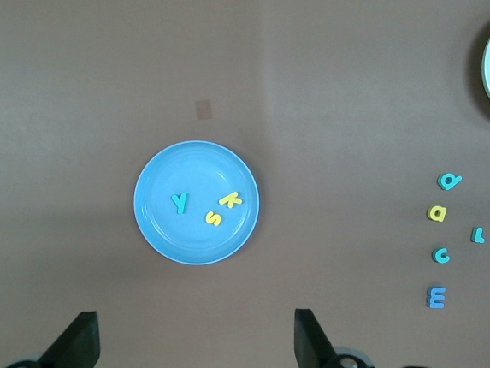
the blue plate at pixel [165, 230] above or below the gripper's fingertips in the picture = above
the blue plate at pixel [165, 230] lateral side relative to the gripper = left
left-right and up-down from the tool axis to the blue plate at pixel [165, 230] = left by 3.1 in / down by 1.4 in
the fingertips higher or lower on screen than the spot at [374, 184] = lower
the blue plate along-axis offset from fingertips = 14.8 in
